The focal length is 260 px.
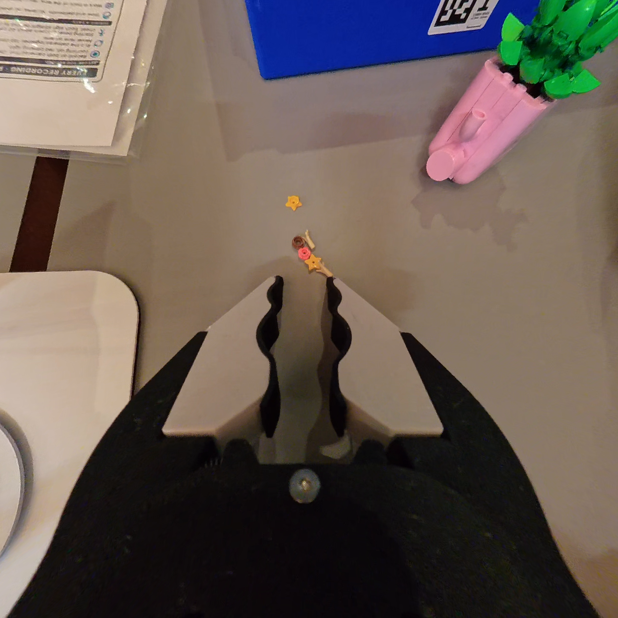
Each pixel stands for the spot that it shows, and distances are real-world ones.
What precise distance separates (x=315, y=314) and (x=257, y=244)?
0.183 ft

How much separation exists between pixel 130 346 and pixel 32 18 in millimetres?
257

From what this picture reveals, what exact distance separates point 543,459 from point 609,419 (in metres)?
0.045

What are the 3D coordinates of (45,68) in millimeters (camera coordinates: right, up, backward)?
(-181, 166, -179)

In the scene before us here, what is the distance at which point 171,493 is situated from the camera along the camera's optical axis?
0.049 meters

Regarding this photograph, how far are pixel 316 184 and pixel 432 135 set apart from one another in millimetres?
90

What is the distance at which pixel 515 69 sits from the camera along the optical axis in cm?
12.2

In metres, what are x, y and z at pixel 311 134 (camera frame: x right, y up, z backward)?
(0.002, 0.118, -0.176)

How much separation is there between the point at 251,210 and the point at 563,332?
0.655 ft

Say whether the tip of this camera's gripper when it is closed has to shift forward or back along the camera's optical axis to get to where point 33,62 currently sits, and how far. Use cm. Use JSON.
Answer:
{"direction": "forward", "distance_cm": 2.7}

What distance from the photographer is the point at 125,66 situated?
0.592 ft

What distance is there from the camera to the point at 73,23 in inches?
7.39

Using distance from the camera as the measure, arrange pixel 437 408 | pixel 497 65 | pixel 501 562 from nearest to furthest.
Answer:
pixel 501 562 < pixel 437 408 < pixel 497 65

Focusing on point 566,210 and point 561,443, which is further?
point 566,210

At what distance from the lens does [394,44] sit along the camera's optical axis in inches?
6.93

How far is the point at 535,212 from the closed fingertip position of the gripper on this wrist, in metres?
0.155

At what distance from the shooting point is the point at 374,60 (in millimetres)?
184

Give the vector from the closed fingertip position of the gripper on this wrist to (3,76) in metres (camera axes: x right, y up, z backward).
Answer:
(-0.207, 0.143, -0.023)

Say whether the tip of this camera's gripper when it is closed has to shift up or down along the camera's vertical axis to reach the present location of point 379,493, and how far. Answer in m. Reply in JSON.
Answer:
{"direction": "down", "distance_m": 0.049}

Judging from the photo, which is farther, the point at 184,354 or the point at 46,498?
the point at 46,498

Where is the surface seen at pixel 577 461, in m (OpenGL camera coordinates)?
(0.142, -0.080, -0.137)

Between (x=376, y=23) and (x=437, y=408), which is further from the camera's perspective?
(x=376, y=23)

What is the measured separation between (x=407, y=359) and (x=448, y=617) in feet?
0.185

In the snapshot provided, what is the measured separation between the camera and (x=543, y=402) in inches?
5.62

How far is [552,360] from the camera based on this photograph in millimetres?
148

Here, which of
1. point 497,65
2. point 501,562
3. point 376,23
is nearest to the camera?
point 501,562

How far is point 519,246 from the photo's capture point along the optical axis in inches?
6.39
